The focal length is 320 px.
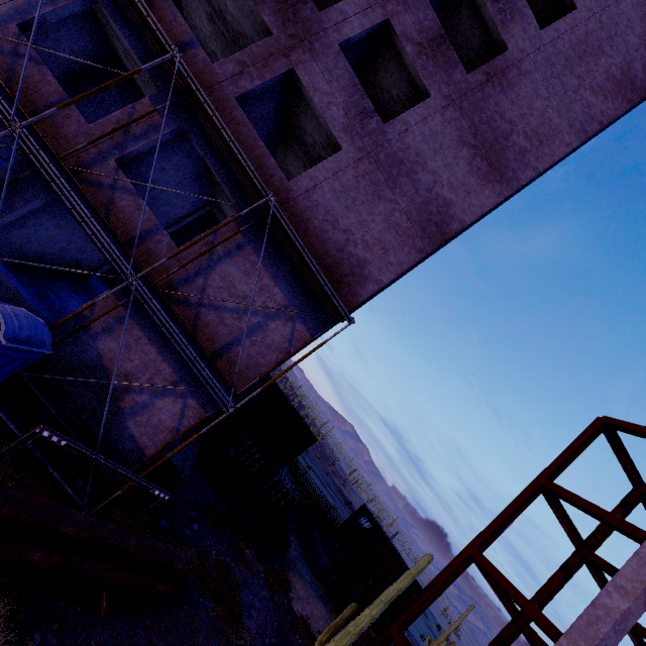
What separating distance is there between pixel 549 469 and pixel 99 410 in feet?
54.5

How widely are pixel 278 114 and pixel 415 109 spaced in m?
5.56

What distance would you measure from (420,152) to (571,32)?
8751 millimetres

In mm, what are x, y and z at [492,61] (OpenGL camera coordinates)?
(6318, 9788, -12070)

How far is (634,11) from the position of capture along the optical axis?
13727 millimetres

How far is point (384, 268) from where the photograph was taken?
36.6 ft

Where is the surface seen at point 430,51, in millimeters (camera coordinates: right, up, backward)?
(3812, 9610, -11453)

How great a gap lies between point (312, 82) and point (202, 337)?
8.90 meters

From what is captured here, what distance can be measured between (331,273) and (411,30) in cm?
900

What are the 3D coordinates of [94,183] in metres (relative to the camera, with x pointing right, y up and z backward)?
(-6.39, 3.91, -9.02)

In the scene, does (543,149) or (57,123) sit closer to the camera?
(57,123)

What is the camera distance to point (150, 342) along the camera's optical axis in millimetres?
9414

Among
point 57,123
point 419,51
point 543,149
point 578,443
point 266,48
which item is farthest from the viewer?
point 578,443

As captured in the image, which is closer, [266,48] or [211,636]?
[211,636]

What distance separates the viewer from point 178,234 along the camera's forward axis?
20.6 metres

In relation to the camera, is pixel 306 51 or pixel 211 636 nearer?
pixel 211 636

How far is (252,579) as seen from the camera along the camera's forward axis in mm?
13195

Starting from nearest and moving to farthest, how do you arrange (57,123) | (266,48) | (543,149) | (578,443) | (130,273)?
(130,273) < (57,123) < (266,48) < (543,149) < (578,443)

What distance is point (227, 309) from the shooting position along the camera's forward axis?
9.92 meters

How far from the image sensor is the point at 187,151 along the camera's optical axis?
11727 millimetres

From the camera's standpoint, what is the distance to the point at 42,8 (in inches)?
342

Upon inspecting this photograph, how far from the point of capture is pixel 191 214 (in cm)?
1695

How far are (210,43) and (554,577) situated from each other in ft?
93.8
